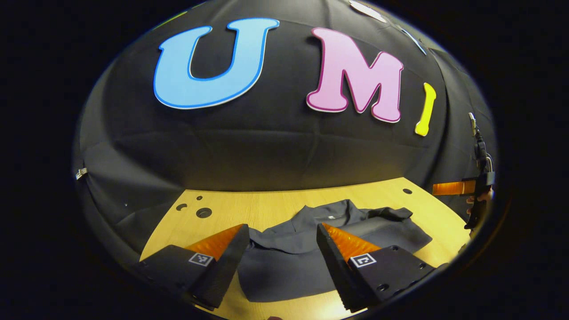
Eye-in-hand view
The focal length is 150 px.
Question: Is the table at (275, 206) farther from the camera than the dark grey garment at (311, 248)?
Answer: Yes.

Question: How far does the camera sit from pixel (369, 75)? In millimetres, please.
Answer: 275 millimetres.

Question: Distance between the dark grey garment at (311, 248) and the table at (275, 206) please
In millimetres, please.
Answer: 203 millimetres.

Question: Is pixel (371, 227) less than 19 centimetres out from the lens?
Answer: No.

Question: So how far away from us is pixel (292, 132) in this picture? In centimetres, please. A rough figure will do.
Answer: 36 centimetres.

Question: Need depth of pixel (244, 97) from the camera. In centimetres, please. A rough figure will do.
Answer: 29 centimetres.

